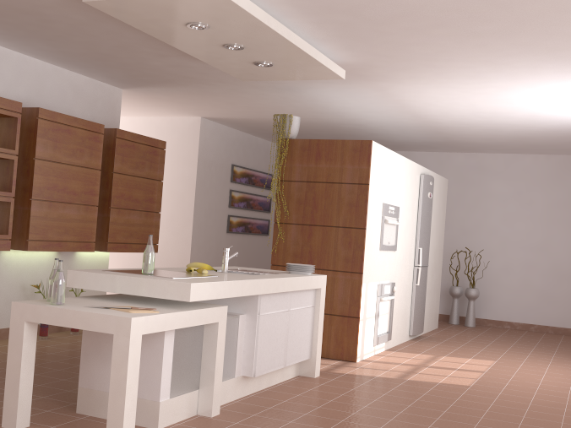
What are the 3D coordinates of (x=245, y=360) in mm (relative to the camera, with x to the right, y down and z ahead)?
(-264, 959, 4908)

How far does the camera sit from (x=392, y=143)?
422 inches

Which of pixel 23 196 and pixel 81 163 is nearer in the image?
pixel 23 196

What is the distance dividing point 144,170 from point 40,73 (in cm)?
147

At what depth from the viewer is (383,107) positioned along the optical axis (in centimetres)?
787

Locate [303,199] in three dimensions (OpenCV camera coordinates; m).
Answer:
(0.17, -0.13, 6.98)

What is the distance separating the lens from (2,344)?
6.19 metres

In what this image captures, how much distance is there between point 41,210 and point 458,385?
12.2 feet

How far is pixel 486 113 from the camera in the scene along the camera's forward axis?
7812mm

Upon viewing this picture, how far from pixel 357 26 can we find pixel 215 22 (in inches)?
38.7

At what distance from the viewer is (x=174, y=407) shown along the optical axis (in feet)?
13.5

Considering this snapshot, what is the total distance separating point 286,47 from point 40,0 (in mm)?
1640

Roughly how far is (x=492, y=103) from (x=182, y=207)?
407 centimetres

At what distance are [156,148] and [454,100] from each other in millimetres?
3060

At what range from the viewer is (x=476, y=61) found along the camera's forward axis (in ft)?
18.6

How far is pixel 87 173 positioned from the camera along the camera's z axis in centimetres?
681

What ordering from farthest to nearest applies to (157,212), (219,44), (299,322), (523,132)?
(523,132) → (157,212) → (299,322) → (219,44)

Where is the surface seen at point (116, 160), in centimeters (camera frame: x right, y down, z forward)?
(-164, -51, 720)

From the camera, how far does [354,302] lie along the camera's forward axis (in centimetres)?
674

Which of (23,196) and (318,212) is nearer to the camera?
(23,196)

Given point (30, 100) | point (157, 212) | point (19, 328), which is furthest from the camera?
point (157, 212)

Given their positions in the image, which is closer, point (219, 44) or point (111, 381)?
point (111, 381)

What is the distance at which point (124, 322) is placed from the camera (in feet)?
11.6
